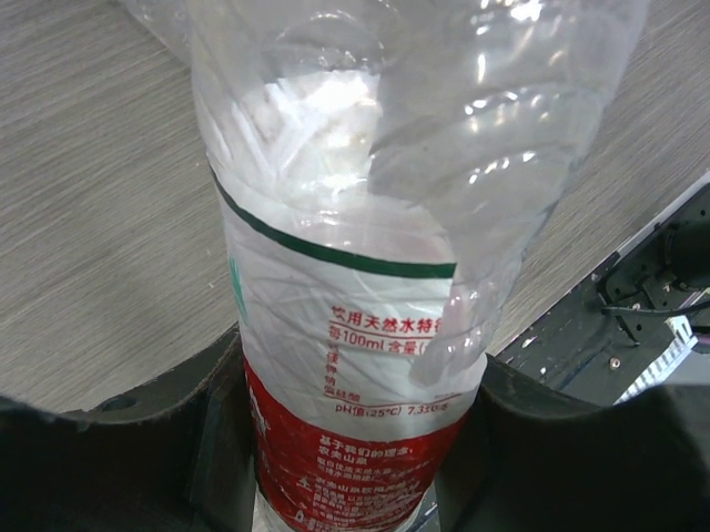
Q: the camera and the spot at pixel (194,380) less than 1.5 inches apart?
A: no
Q: what's the real distance the spot at pixel (282,184) to the spot at pixel (483,451)
[inches] Round it.
A: 2 inches
Q: Would the spot at pixel (336,448) be farther from the viewpoint than the spot at pixel (653,99)?
A: no
Q: Distance of the spot at pixel (216,498) from the lens (inches)? Round it.
A: 3 inches
